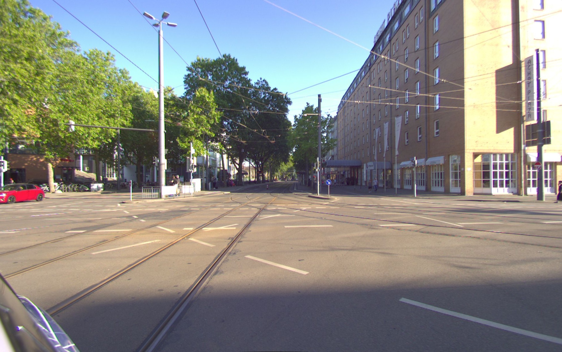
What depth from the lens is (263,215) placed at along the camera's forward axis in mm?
12991

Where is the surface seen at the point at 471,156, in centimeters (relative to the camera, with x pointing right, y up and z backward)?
(1765, 164, -2650)

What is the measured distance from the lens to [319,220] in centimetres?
1102

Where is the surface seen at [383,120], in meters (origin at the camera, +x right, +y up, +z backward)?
(17.85, 8.85, -48.70)

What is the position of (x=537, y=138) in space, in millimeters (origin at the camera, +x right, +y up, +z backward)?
(21014, 2817, -23527)

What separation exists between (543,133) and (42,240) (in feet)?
102

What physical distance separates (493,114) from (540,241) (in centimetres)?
2533

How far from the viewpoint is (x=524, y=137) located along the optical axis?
88.2 ft

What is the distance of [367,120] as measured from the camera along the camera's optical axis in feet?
193

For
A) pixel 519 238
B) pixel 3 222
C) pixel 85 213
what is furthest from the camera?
pixel 85 213

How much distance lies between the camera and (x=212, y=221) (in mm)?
10976

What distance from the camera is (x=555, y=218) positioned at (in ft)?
36.1

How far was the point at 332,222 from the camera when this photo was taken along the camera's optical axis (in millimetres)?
10453

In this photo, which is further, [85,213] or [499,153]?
[499,153]

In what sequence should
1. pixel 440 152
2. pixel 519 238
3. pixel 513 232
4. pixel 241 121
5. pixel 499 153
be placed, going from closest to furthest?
pixel 519 238 < pixel 513 232 < pixel 499 153 < pixel 440 152 < pixel 241 121

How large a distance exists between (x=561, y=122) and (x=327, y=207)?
2662 centimetres

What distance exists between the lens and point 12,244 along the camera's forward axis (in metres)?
7.20

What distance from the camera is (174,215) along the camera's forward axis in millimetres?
13285

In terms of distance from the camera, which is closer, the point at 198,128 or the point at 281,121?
the point at 198,128

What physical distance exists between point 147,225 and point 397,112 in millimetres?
40706

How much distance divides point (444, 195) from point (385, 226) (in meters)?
23.4

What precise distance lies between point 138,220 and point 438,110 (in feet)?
103

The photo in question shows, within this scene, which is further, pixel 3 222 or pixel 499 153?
pixel 499 153
